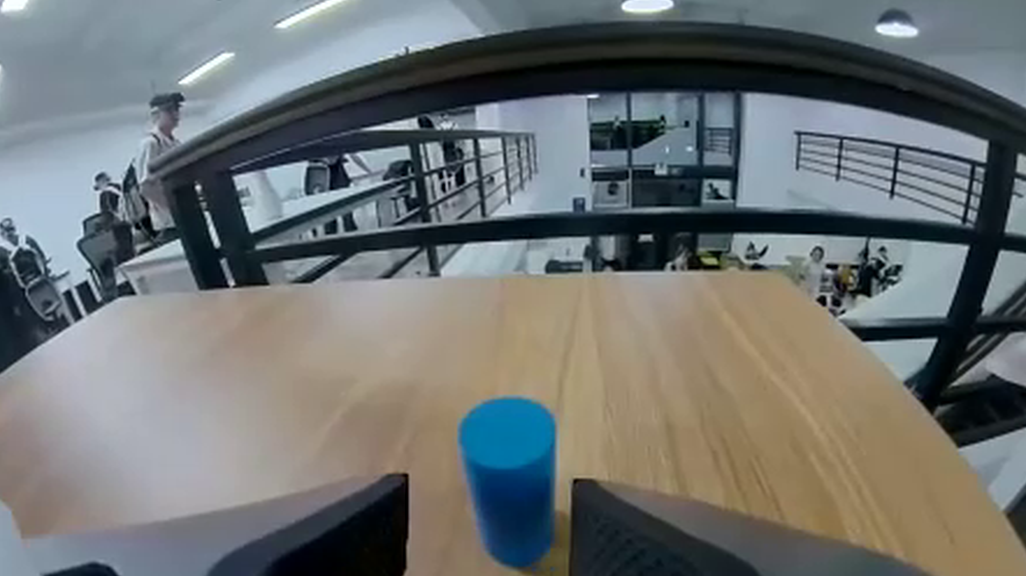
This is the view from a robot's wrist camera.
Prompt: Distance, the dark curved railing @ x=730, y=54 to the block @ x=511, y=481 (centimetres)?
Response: It's about 48.6 centimetres.

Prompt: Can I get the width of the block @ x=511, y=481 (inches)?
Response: I'd say 1.0 inches.

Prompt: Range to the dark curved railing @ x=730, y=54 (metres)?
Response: Maybe 0.299 metres.

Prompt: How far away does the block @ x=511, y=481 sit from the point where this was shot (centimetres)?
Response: Its depth is about 9.5 centimetres.

